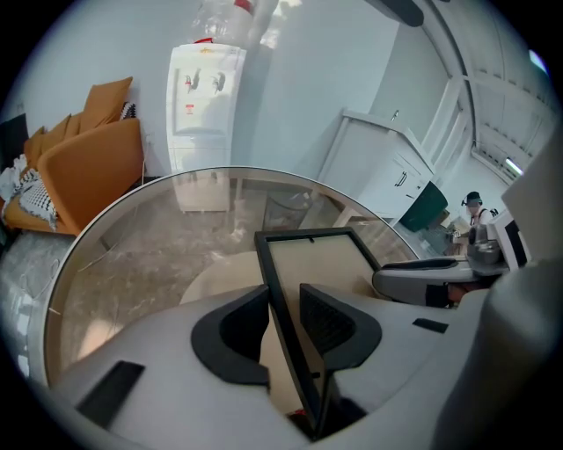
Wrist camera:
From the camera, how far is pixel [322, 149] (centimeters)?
97.6cm
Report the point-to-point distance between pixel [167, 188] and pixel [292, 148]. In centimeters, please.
92.1cm
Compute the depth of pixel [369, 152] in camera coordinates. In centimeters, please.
68.1cm
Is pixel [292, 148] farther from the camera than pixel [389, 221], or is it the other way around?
Pixel [389, 221]
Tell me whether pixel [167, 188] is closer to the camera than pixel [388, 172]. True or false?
True
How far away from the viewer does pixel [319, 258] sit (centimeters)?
14.6cm
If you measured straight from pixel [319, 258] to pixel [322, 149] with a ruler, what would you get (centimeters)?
108.3cm
